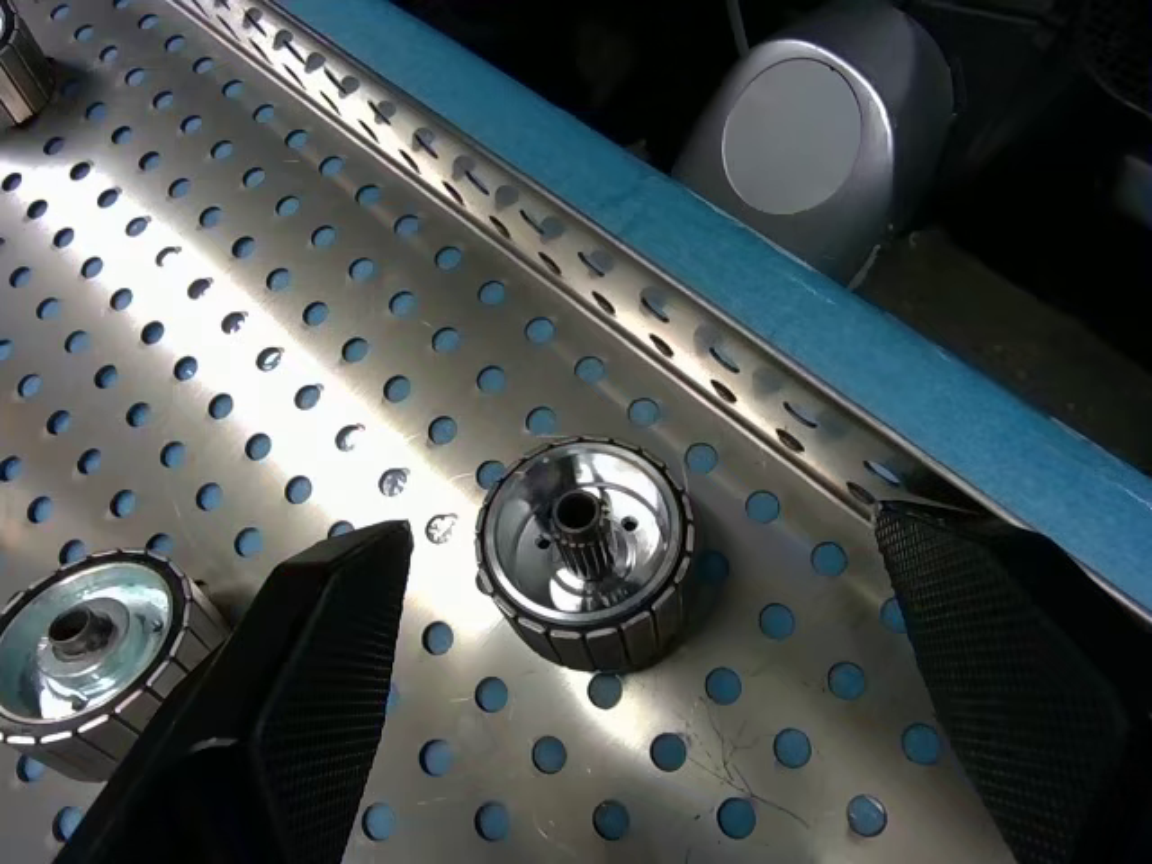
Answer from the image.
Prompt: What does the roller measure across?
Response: Around 0.037 m, I'd say.

